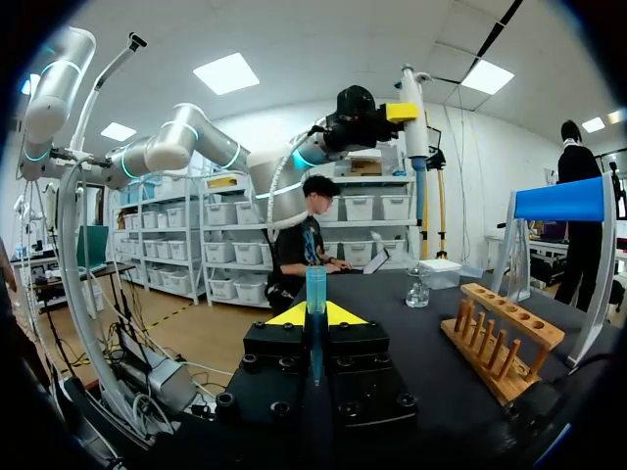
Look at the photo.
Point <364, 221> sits 190 cm from the camera.
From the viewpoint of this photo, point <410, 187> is 208 cm away.
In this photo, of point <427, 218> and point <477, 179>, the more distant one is point <477, 179>.
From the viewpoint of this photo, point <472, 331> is 25 cm away.
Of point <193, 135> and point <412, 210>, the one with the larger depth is point <412, 210>.
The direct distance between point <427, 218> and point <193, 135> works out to 187 cm.
